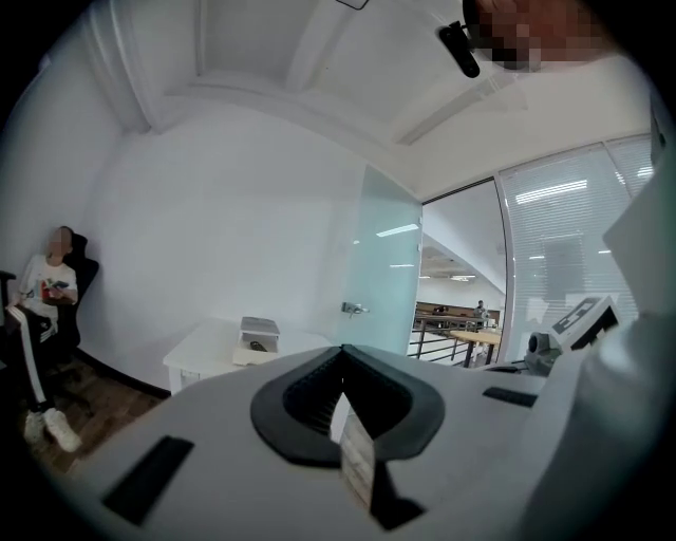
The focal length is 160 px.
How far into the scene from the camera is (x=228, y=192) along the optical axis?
0.934 m

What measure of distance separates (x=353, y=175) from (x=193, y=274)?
5.086 ft

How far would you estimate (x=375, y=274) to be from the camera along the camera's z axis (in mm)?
1416

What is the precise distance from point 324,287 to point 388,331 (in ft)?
2.529

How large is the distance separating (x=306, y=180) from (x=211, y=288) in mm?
1089

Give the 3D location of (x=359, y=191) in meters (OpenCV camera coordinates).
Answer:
(0.195, -0.754, 1.430)

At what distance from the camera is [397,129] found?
1.796 meters

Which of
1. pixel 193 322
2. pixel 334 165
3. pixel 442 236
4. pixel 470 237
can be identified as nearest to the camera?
pixel 193 322

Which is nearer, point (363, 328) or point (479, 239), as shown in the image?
point (363, 328)

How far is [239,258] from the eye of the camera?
3.186 ft

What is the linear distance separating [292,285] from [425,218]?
2.131m

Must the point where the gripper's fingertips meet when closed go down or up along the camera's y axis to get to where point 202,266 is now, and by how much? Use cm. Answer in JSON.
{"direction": "up", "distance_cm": 7.6}

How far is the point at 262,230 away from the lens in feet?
3.436

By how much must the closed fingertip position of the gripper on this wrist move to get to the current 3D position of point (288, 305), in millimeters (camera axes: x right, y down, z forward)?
(-375, 207, 1004)

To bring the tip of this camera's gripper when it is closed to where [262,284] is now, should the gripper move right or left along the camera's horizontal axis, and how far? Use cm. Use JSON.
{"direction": "left", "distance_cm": 53.9}

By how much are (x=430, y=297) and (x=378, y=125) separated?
4.003m

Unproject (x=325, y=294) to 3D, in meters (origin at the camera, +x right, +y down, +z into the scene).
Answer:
(-0.107, 0.191, 1.247)

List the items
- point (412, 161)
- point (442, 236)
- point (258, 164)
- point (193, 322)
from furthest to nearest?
point (442, 236), point (412, 161), point (258, 164), point (193, 322)

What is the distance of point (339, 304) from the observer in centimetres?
129.7

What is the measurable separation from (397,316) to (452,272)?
3241mm

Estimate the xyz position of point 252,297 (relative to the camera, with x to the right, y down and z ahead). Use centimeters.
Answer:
(-59.0, 18.6, 100.3)

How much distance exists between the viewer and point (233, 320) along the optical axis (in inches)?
37.02

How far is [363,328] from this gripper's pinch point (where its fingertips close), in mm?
1320

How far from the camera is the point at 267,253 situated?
1060mm

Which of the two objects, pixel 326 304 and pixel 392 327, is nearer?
pixel 326 304

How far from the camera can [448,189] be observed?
1.452 meters
